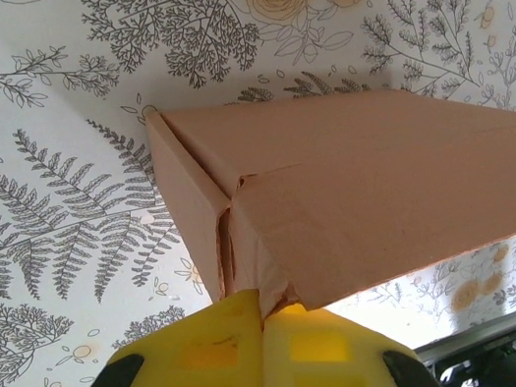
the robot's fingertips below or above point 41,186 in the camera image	Below
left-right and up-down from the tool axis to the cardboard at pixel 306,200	Right by 1 cm; up by 2 cm
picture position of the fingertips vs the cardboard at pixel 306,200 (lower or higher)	Lower
